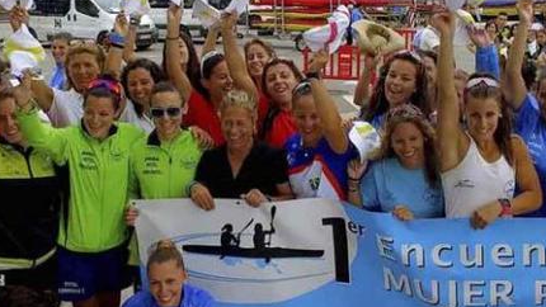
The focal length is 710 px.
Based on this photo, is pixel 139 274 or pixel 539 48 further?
pixel 539 48

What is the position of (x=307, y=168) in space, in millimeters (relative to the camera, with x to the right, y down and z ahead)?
(176, 71, 3519)

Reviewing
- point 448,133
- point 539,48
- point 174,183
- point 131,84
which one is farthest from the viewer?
point 539,48

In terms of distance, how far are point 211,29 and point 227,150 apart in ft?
5.91

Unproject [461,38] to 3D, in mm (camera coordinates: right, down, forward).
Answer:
(1106, -674, 4020)

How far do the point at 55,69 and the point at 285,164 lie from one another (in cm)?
321

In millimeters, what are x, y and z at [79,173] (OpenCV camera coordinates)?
(-919, 87, 3618)

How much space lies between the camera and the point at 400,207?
3230mm

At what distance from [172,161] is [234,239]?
0.49 m

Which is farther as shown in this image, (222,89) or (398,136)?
(222,89)

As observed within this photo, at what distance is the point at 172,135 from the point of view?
3616 millimetres

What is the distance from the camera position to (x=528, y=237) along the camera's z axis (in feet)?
10.2

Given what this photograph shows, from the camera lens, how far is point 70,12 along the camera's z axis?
24.1 meters

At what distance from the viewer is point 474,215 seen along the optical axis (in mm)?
3071

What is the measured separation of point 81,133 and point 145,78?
2.75ft

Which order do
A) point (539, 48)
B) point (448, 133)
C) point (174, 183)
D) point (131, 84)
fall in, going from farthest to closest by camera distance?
point (539, 48)
point (131, 84)
point (174, 183)
point (448, 133)

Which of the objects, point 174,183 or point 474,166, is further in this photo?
point 174,183

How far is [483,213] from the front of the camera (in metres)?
3.04

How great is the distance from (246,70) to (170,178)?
3.58 feet

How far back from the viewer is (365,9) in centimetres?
2751

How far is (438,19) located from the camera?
131 inches

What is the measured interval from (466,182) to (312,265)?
90cm

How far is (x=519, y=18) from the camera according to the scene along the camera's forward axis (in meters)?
3.44
